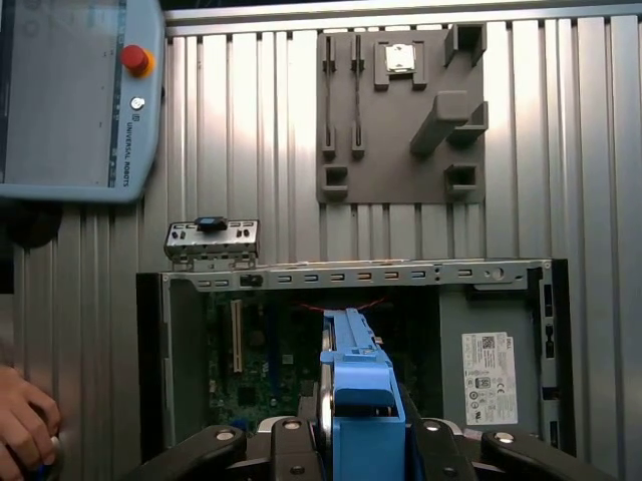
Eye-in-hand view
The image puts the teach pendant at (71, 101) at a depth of 0.49m.
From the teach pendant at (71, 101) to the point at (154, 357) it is 0.36m.
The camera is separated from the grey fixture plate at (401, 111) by 0.49m.
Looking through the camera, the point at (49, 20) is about 0.50m away.
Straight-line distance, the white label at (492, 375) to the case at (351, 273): 0.15m.
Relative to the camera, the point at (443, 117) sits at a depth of 0.36m.
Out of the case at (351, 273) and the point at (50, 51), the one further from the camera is the point at (50, 51).
